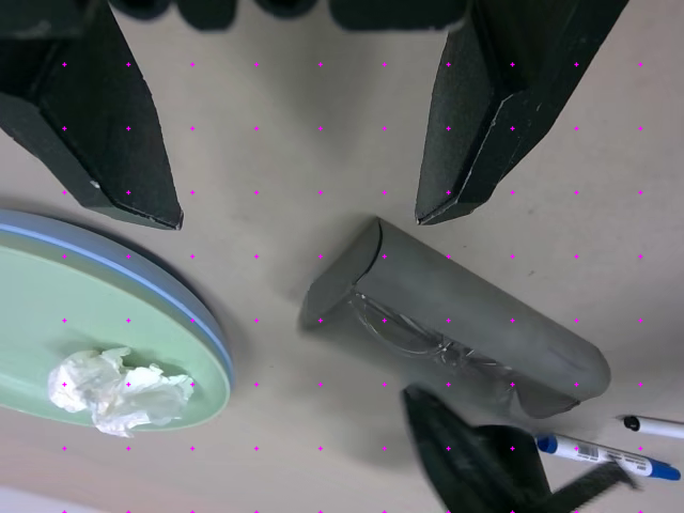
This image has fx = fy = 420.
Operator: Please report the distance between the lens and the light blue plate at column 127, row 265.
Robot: approx. 0.174 meters
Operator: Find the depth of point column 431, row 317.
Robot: approx. 0.172 meters
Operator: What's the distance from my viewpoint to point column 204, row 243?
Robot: approx. 0.193 meters
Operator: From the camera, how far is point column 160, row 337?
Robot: approx. 0.239 meters
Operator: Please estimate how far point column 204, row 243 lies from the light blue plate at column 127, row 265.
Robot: approx. 0.034 meters
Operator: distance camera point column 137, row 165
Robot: approx. 0.082 meters
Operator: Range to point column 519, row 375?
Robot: approx. 0.207 meters
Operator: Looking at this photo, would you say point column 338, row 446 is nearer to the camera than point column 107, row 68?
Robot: nope
